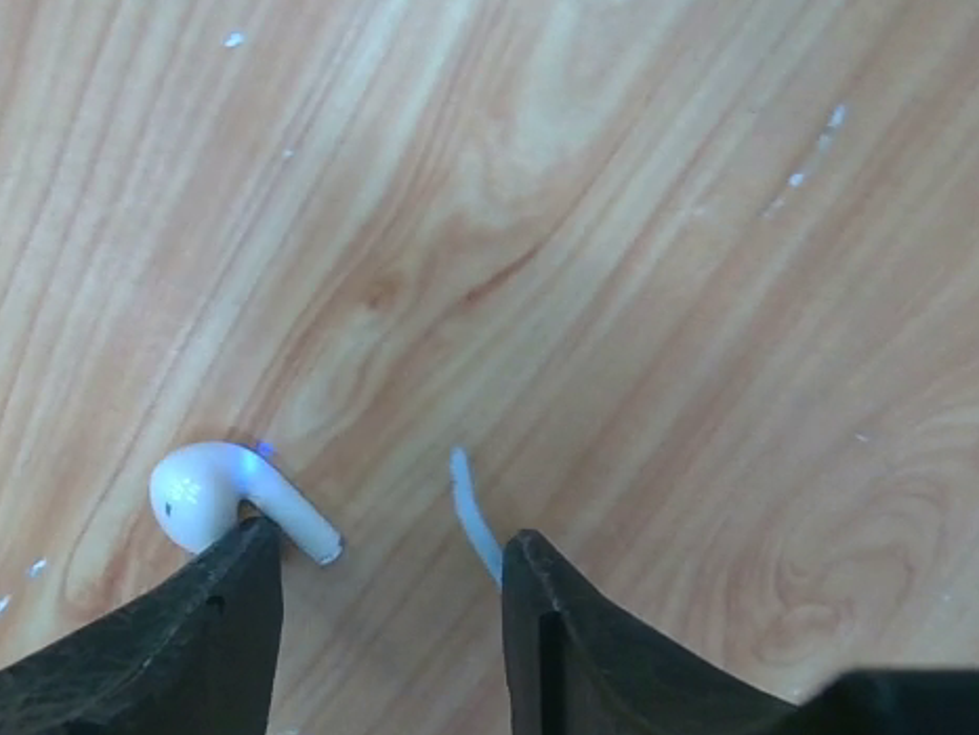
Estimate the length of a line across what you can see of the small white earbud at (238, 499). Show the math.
True span ~ 2.7 cm
Endpoints: (149, 492), (314, 506)
Span in the image = sqrt((314 - 149)**2 + (506 - 492)**2) = 166 px
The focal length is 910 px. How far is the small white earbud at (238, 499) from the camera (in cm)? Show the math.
Distance = focal length * true span / span in the image = 910 * 2.7 / 166 = 14.8 cm
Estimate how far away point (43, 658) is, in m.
0.09
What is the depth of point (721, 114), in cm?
12.9
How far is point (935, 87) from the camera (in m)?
0.13
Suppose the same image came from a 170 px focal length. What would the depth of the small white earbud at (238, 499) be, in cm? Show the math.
Distance = focal length * true span / span in the image = 170 * 2.7 / 166 = 2.8 cm
